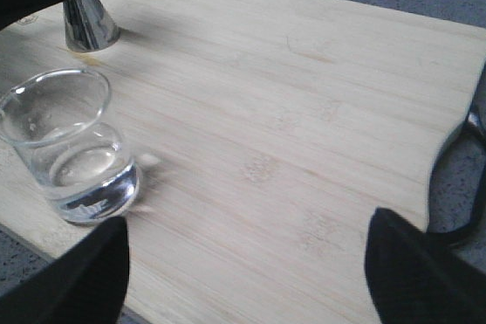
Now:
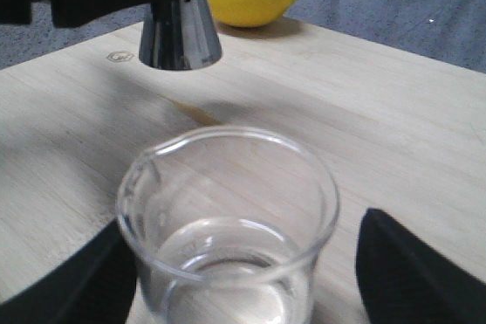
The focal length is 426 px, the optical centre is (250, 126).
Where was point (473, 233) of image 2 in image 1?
[259, 110]
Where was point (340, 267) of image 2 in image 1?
[171, 143]
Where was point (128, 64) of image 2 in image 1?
[33, 25]
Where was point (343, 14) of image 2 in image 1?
out of view
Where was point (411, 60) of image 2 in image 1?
out of view
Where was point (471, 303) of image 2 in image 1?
on the gripper
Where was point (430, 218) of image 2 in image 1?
[236, 106]
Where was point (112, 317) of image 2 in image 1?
on the gripper
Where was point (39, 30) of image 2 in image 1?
out of view
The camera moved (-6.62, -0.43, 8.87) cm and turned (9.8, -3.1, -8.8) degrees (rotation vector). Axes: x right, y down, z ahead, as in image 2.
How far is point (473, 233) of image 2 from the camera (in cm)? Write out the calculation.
Same point in image 1: (259, 110)
Lens distortion: small
With the camera's turn undone = (259, 110) rotated by (-9.8, 3.1, 8.8) degrees = (279, 186)
Disparity in x = 279 - 473 = -194 px
Pixels from centre = 279 - 250 = 29 px
Depth = (focal length * move right - pixels from centre * move ahead) / disparity = (426 * (-6.62) - 29 * 8.87) / (-194) = (-2820.12 - 257.23) / (-194) = -3077.35 / (-194) = 15.9 cm
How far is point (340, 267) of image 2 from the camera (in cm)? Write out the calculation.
Same point in image 1: (171, 143)
Lens distortion: small
With the camera's turn undone = (171, 143) rotated by (-9.8, 3.1, 8.8) degrees = (186, 206)
Disparity in x = 186 - 340 = -154 px
Pixels from centre = 186 - 250 = -64 px
Depth = (focal length * move right - pixels from centre * move ahead) / disparity = (426 * (-6.62) - (-64) * 8.87) / (-154) = (-2820.12 - (-567.68)) / (-154) = -2252.44 / (-154) = 14.6 cm
